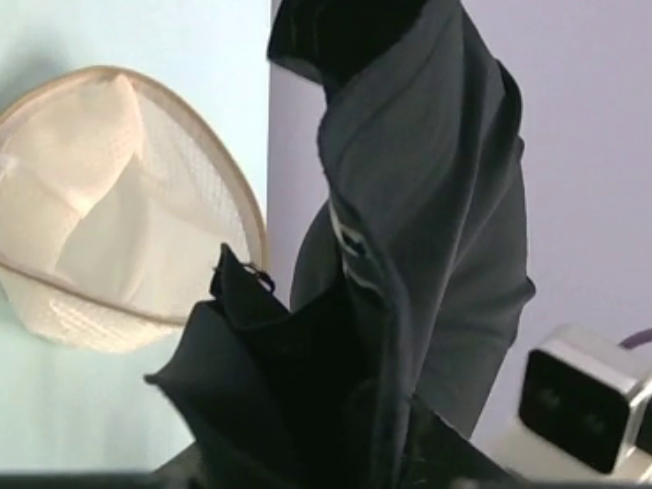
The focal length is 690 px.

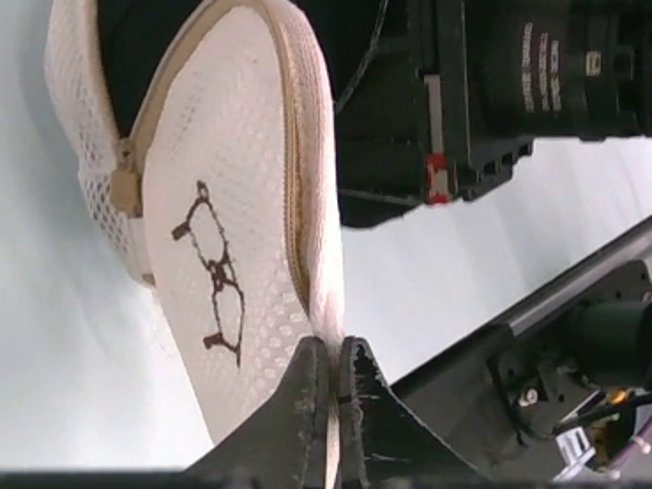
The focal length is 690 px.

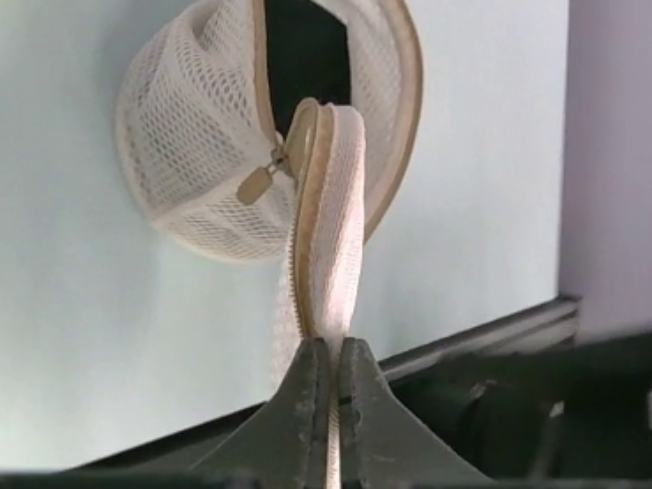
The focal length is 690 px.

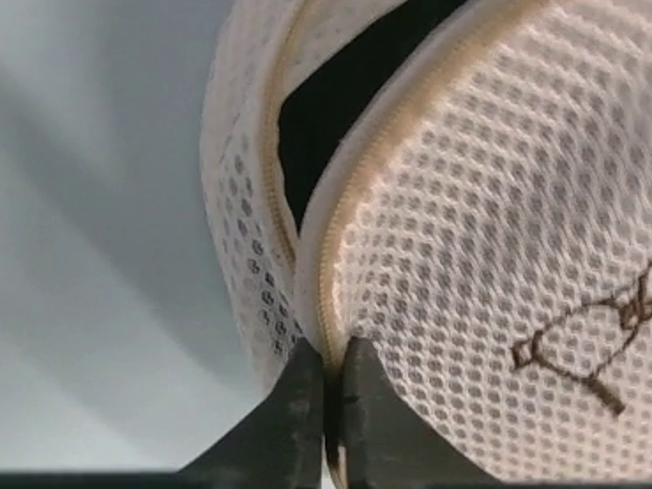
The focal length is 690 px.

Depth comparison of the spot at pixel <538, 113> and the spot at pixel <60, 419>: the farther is the spot at pixel <60, 419>.
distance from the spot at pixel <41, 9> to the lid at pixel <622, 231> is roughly 13.5 cm
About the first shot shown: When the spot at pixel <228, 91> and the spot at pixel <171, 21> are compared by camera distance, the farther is the spot at pixel <228, 91>.
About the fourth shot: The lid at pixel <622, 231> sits 14.2 cm from the camera.
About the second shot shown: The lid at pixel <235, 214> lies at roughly 17.0 cm from the camera.
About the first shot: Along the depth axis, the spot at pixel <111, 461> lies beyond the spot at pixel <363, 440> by 40.9 cm.
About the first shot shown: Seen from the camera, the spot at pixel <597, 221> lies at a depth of 71.7 cm.
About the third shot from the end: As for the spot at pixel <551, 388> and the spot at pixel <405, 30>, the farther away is the spot at pixel <551, 388>.
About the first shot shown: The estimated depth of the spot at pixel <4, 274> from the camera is 35.8 cm.
